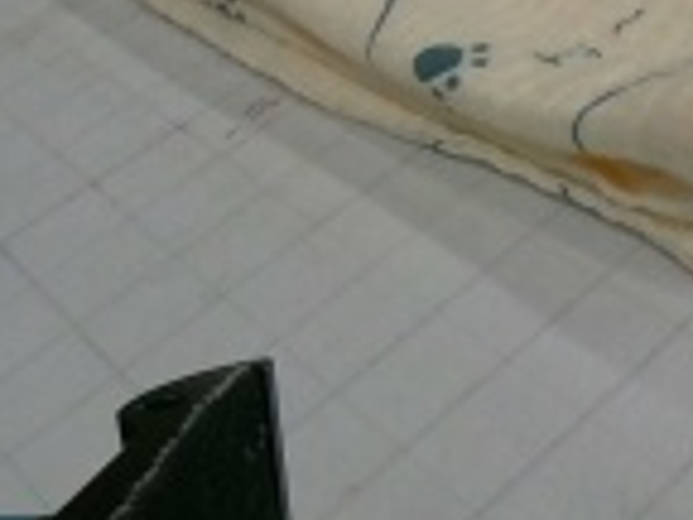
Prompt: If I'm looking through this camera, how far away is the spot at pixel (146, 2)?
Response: 31.3 cm.

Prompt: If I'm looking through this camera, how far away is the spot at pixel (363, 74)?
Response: 23.5 cm.

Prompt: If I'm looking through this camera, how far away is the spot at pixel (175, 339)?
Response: 21.0 cm.

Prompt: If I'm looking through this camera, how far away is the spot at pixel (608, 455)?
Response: 15.7 cm.

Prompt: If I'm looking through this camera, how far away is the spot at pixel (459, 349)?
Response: 18.3 cm.

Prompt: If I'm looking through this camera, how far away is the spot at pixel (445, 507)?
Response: 16.1 cm.

